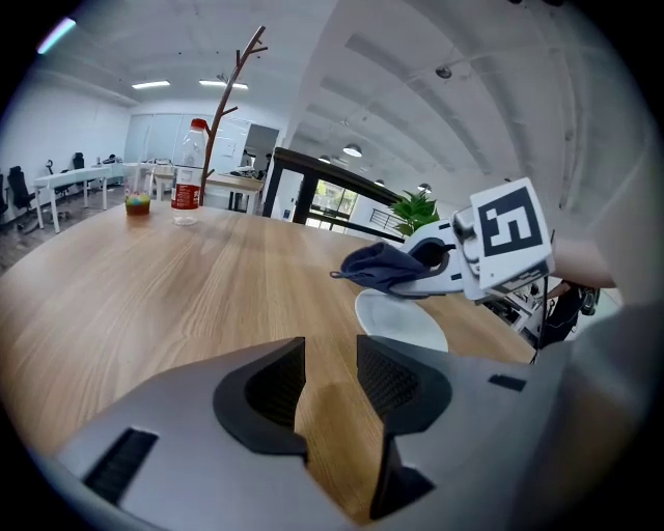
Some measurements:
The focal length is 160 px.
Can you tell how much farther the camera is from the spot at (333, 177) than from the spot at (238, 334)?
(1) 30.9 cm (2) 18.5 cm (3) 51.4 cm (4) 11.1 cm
(3) 51.4 cm
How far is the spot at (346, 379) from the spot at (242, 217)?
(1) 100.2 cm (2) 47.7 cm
(2) 47.7 cm
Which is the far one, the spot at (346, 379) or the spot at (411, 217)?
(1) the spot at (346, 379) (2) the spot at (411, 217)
(2) the spot at (411, 217)
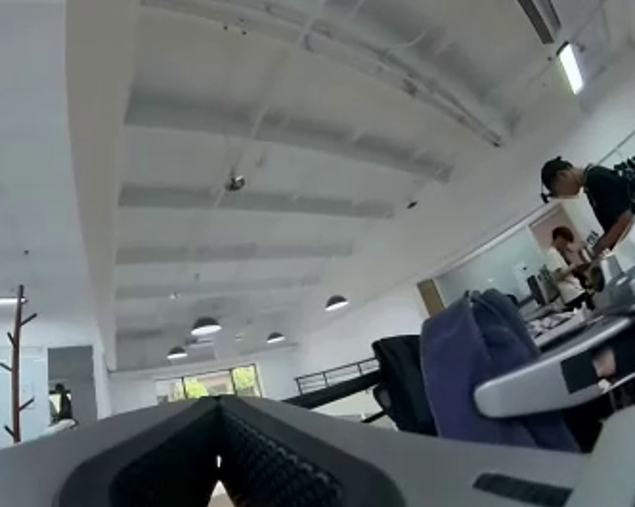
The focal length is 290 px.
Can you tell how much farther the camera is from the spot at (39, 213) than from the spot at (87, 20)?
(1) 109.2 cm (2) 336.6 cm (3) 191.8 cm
(3) 191.8 cm
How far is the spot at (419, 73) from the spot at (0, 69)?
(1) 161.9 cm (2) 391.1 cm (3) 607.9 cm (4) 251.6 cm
(2) 391.1 cm
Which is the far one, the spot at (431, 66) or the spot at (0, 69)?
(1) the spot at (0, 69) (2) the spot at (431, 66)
(2) the spot at (431, 66)
